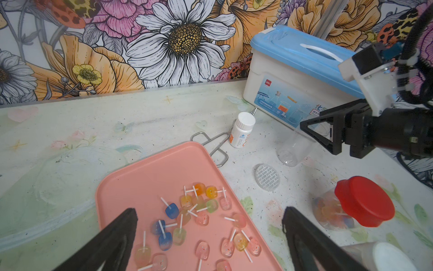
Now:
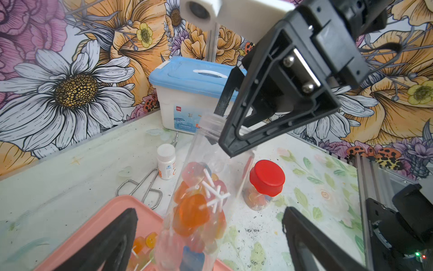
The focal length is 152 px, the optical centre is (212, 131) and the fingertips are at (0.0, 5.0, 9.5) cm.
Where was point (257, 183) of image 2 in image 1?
[345, 200]
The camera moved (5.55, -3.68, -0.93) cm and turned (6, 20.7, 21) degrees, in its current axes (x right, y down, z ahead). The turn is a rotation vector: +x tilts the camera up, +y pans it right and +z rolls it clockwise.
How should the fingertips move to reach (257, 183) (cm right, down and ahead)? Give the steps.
Match in image 1: (345, 200)
Lens distortion: small
Corrected for the turn = (345, 200) rotated by (-6, -20.7, -21) degrees = (286, 168)
Disparity in x = 286 - 257 = 29 px
Pixels from centre = 286 - 212 = 74 px
Depth = (focal length * move right - pixels from centre * move ahead) / disparity = (152 * 5.55 - 74 * (-0.93)) / 29 = (843.6 - (-68.82)) / 29 = 912.42 / 29 = 31.5 cm
Right of the camera: about 9.4 cm
Down from the camera: about 10.2 cm
Offset = (right, down, depth) - fingertips = (9.4, 10.2, 31.5) - (0.0, 5.0, 9.5) = (9.4, 5.2, 22.0) cm
Between the fingers? no
